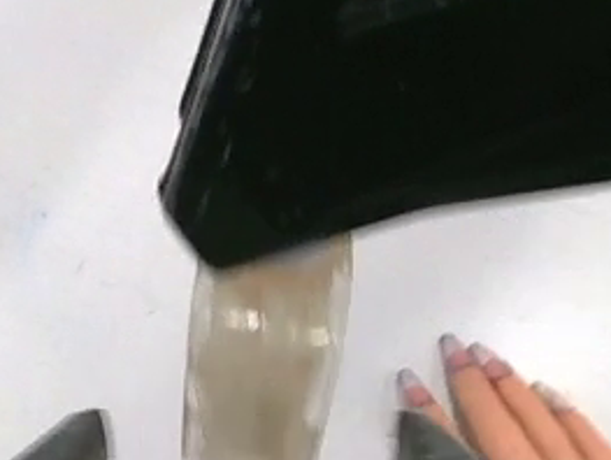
Question: How far does the camera sit from the spot at pixel [119, 145]? No need to be exact. Spell it out.
Answer: Eighteen inches

Question: Now find how far the spot at pixel [119, 145] is from the spot at pixel [36, 3]. No need to be exact. Spell it out.
Answer: Five inches

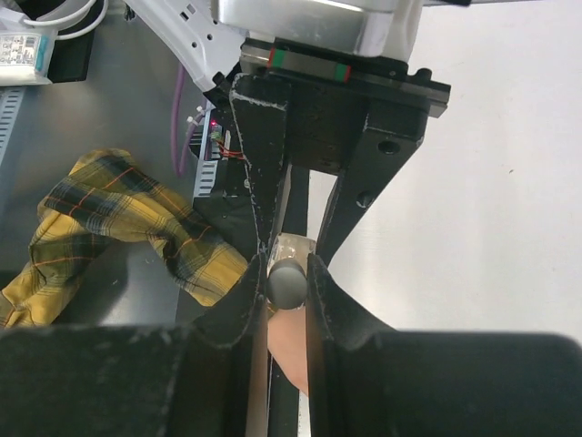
Question: How far does the camera sit from the spot at pixel [15, 139]? No need to be exact. Spell it out.
Answer: Twenty-three inches

Question: Now find how far the spot at pixel [209, 47] is from the spot at pixel [15, 139]. No need to be exact. Spell it out.
Answer: Seventeen inches

